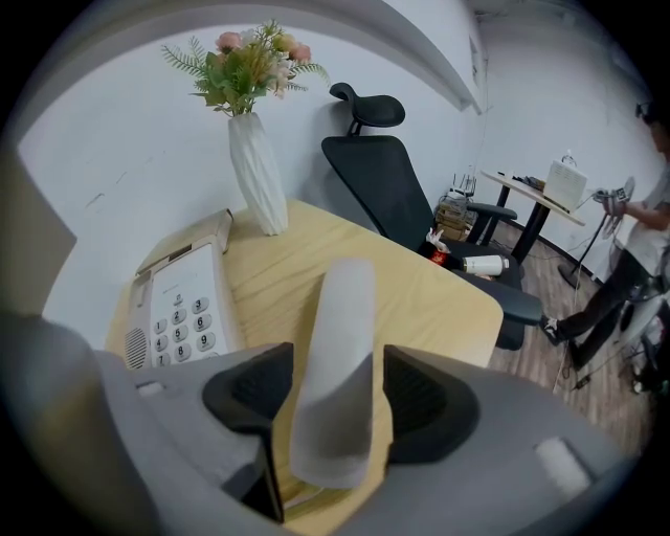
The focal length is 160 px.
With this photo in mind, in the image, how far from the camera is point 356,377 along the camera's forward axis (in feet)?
0.266

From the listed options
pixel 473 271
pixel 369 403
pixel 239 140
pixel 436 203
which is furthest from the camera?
pixel 436 203

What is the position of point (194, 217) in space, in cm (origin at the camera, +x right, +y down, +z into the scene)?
(-40.9, -14.5, 35.6)

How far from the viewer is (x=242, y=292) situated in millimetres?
198

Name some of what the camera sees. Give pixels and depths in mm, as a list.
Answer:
- handset [340,356]: 90 mm

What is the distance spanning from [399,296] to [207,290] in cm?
20.4

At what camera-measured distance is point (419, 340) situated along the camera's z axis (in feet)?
0.423

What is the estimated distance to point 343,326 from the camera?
0.102m

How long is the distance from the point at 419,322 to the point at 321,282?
120 mm

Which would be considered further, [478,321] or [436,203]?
[436,203]

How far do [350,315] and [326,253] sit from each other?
0.145 meters

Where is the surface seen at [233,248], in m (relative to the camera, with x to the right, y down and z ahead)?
(-0.204, -0.037, 0.284)

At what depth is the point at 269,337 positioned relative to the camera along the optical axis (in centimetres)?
14.8

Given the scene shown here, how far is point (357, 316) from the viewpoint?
105 millimetres

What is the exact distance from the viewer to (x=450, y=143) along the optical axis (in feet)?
3.737

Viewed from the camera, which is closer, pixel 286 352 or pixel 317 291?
pixel 286 352

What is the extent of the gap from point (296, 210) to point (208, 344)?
34.1 centimetres

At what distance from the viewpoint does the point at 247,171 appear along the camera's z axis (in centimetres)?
20.3
